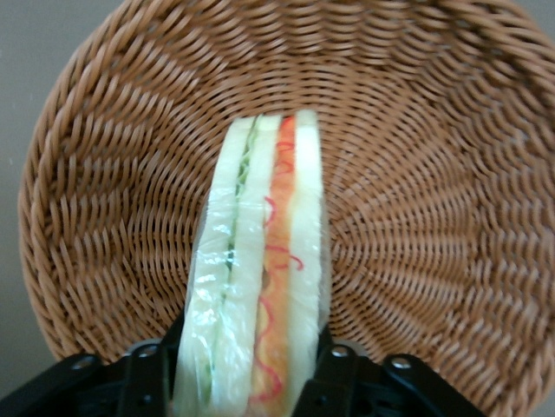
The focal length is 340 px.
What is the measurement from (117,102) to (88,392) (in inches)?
5.25

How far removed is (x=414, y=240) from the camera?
0.206 metres

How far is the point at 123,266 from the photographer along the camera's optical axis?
0.215 m

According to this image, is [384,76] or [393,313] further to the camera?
[393,313]

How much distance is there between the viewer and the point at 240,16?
0.541 ft

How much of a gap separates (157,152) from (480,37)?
178mm

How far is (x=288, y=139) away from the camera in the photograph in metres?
0.168

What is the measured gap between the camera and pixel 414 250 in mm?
206

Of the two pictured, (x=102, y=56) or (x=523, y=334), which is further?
(x=523, y=334)

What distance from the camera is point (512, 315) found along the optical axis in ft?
0.624

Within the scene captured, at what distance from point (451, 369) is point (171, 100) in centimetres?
23.2

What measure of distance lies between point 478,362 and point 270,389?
0.492ft

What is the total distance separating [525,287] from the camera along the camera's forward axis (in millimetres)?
186

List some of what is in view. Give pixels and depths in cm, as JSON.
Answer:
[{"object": "sandwich", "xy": [260, 287], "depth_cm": 12.7}]

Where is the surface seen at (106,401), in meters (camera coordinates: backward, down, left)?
(-0.101, 0.057, 0.053)

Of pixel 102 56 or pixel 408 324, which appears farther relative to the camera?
pixel 408 324

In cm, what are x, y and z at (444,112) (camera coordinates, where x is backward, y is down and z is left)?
(-19.4, -5.8, -9.5)

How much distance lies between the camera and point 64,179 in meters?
0.173
